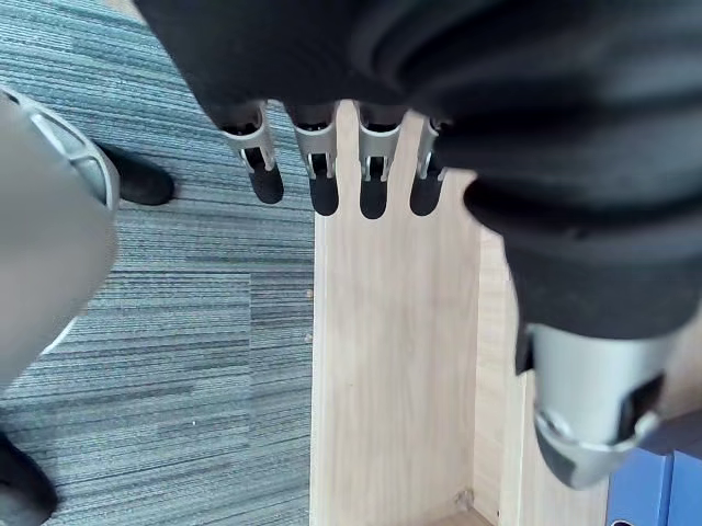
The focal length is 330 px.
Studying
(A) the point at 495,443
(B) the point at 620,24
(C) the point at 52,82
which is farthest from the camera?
(A) the point at 495,443

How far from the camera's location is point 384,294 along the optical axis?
60.6cm

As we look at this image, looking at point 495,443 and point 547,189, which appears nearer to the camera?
point 547,189

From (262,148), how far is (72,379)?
557 millimetres

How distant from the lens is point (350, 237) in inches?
22.72

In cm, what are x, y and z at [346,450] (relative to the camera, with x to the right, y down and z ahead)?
(-2.4, 32.5, 59.9)

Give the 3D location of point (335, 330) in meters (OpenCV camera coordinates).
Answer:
(-0.043, 0.102, 0.577)

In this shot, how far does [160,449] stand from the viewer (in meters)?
0.533

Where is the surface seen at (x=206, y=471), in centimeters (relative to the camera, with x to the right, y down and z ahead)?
(-26.1, 34.2, 56.4)

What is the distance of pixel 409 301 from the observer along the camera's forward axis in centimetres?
62.7

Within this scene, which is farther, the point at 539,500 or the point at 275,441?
the point at 275,441

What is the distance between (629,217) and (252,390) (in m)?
0.632

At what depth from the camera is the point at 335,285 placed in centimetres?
57.2

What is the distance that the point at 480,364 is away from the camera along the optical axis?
2.257 feet

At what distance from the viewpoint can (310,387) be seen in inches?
24.97

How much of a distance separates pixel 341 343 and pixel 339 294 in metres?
0.089

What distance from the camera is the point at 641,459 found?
0.267 metres

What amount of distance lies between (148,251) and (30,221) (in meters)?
0.373

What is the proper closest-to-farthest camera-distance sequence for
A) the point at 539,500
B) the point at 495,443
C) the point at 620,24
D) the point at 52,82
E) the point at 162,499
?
the point at 620,24 < the point at 539,500 < the point at 52,82 < the point at 162,499 < the point at 495,443

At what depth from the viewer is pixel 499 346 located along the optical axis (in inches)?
25.58

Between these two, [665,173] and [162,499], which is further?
[162,499]

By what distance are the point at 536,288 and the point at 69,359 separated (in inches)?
24.85

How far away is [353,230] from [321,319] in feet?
0.549
